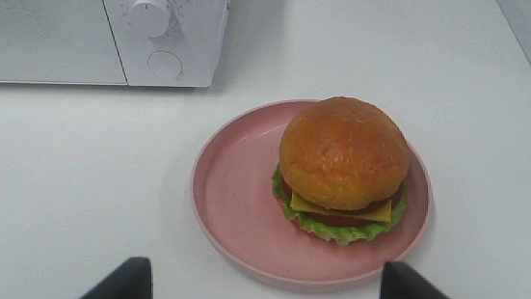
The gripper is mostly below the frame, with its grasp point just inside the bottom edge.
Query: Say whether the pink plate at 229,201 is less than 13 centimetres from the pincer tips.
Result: No
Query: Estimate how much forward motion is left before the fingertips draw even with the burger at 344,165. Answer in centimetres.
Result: Approximately 22.0 centimetres
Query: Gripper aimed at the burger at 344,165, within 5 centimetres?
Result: No
